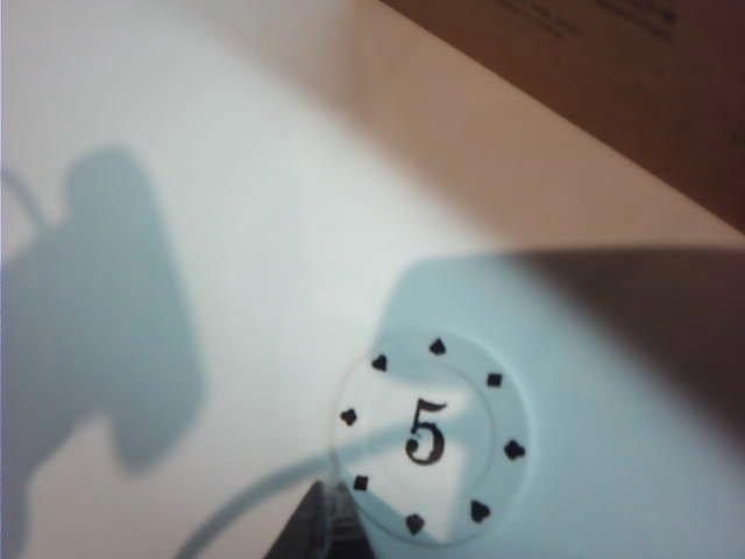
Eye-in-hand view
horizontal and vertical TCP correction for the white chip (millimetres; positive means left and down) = -19, -2
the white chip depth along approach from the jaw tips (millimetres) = 7
